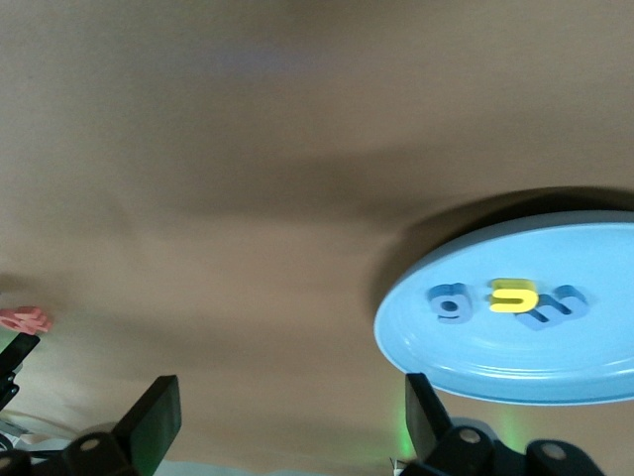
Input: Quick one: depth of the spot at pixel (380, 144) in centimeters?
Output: 17.0 cm.
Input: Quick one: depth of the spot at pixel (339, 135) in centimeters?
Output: 17.0 cm.
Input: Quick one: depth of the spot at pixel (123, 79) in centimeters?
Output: 16.6 cm.
